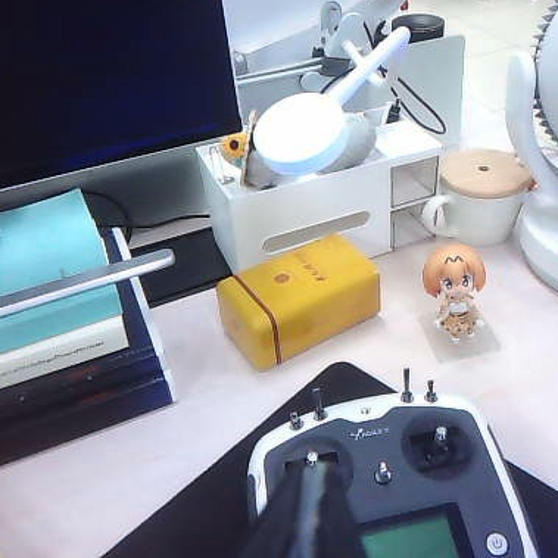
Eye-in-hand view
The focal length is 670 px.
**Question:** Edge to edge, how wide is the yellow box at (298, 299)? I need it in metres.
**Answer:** 0.090 metres

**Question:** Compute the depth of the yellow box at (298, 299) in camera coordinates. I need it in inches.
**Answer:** 23.6 inches

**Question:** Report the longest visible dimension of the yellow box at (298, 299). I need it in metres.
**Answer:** 0.150 metres

